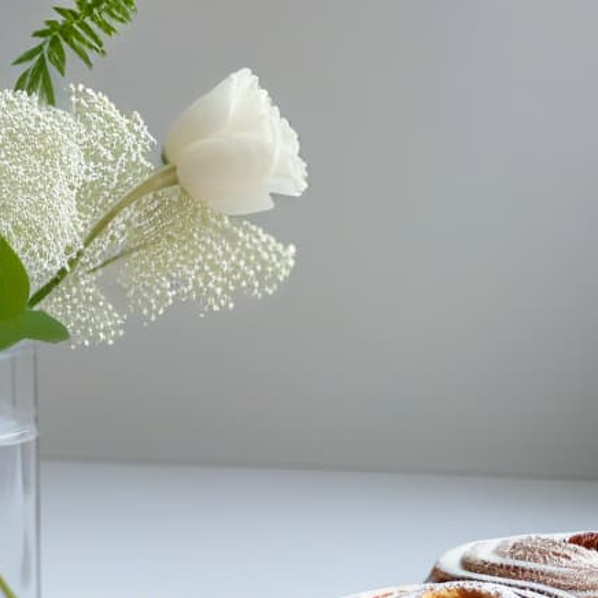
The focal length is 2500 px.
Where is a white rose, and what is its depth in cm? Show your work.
Location: (236, 150)
Edge pixels: (198, 100), (270, 206)
Size in the image = √((270 − 198)² + (206 − 100)²) = 128 px
Real size ≈ 3.6 cm
Distance = focal length × real size ÷ size in the image = 2500 × 3.6 ÷ 128 = 70.3 cm
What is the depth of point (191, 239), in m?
0.735
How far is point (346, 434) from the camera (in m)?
1.128
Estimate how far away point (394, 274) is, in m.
1.111
